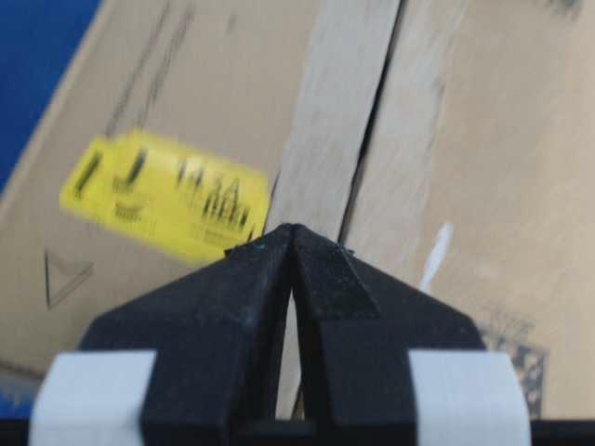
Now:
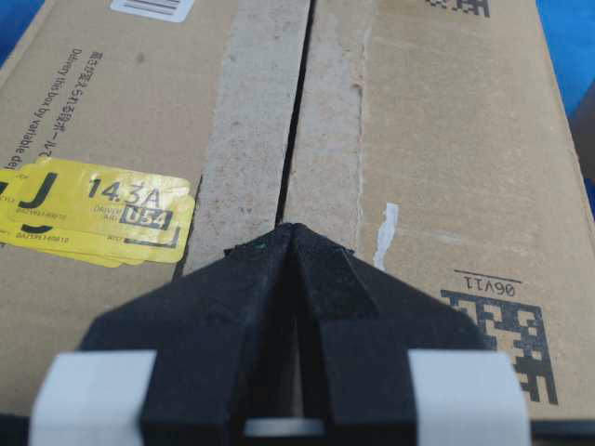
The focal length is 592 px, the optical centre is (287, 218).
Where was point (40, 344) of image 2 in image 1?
hidden
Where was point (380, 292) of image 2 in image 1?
on the gripper
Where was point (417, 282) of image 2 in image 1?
hidden
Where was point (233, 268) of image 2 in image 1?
on the gripper
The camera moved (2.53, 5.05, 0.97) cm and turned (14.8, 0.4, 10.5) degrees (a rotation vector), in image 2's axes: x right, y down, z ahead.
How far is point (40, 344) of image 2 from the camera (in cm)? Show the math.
In image 1: hidden, so can't triangulate
Estimated depth ≈ 15.9 cm
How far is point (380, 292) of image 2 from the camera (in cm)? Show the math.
In image 1: it moves with the camera, so can't triangulate
Estimated depth ≈ 9.2 cm
